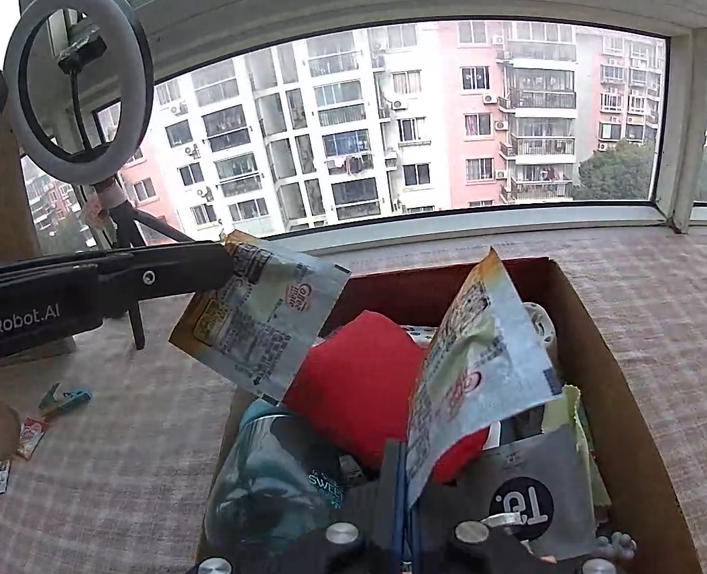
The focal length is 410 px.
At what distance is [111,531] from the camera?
276 mm

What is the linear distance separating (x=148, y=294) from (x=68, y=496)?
35.0 centimetres

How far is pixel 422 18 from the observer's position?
428 millimetres

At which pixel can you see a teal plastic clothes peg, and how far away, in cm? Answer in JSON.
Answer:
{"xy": [63, 397], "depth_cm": 45.1}

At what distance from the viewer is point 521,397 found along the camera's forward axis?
2.75 inches

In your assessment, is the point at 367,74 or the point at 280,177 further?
the point at 280,177

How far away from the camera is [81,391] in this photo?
432 millimetres

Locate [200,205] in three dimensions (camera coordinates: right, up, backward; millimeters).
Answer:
(-240, 131, -608)

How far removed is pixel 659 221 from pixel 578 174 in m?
0.16

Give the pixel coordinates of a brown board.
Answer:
(5,212)

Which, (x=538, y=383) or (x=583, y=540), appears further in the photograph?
(x=583, y=540)

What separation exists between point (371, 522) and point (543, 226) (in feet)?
1.83

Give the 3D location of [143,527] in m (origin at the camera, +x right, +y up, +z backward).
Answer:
(-0.190, -0.195, -0.278)

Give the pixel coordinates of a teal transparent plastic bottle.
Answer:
[274,486]

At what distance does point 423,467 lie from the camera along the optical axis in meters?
0.09

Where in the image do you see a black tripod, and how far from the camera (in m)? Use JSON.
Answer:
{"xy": [126, 228], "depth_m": 0.479}

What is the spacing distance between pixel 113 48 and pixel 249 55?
0.21 meters

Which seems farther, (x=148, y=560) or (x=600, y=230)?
(x=600, y=230)

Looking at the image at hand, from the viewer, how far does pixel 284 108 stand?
52.3 cm

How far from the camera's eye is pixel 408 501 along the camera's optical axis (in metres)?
0.09

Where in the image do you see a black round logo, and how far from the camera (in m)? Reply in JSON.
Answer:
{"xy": [532, 492], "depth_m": 0.185}

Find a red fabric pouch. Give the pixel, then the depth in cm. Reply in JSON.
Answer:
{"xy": [359, 391], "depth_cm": 21.5}

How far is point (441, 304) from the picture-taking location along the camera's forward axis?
36.1 cm
